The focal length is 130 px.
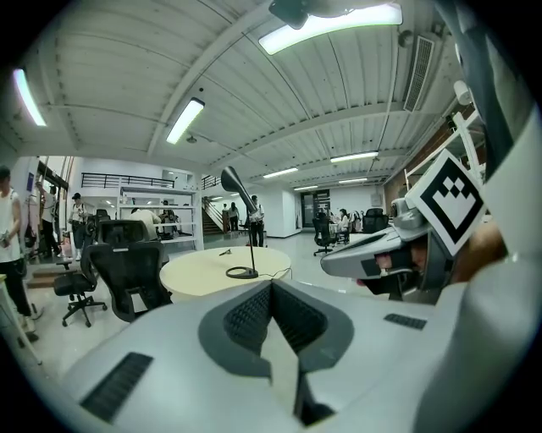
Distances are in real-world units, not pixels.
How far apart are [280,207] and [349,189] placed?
2986 millimetres

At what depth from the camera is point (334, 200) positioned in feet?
16.461

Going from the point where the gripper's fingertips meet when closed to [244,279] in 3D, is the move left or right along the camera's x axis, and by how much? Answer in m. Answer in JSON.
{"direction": "left", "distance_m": 0.158}

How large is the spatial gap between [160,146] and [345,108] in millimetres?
4170

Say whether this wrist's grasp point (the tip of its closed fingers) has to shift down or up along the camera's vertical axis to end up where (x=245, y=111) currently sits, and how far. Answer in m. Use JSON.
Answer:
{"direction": "up", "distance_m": 1.928}

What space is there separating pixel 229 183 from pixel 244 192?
0.110 metres

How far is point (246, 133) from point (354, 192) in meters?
4.600

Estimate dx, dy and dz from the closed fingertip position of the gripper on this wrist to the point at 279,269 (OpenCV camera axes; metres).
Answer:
(0.057, 0.299, 0.706)

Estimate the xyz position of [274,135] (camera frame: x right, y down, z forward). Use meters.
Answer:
(0.104, -1.791, 2.565)

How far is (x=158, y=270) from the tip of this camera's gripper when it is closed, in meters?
1.086

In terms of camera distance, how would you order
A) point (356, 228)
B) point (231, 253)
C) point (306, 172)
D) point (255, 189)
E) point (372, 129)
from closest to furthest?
point (231, 253) → point (372, 129) → point (356, 228) → point (306, 172) → point (255, 189)

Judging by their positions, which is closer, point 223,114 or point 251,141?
point 223,114

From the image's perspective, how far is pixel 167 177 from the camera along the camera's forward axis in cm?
686.4

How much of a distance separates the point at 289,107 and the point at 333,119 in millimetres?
831

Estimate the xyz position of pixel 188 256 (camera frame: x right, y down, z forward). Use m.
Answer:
(-0.794, 0.393, 1.100)

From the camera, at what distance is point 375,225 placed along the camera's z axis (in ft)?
6.650

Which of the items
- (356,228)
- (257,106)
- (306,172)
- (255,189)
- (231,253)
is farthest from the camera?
(255,189)

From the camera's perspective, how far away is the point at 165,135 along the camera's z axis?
2.074m

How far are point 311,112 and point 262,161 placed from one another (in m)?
2.364

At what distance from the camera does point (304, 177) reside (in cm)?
523.9

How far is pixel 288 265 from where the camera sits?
87.9cm

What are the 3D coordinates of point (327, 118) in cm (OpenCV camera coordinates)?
(106.4, -182.4, 193.4)

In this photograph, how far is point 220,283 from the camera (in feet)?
2.092

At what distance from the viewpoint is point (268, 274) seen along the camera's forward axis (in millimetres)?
751

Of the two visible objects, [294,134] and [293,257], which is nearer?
[294,134]

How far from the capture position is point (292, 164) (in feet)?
14.447

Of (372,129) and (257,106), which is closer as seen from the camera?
(257,106)
